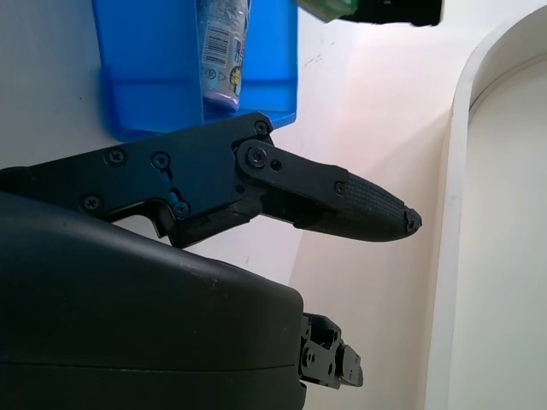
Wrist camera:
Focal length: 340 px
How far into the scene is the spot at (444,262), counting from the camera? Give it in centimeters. 37.8
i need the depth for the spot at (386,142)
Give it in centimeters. 58.8
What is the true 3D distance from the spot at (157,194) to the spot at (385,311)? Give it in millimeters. 487
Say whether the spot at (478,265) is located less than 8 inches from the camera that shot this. No
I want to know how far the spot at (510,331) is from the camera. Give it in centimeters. 47.0
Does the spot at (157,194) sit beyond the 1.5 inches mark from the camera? Yes
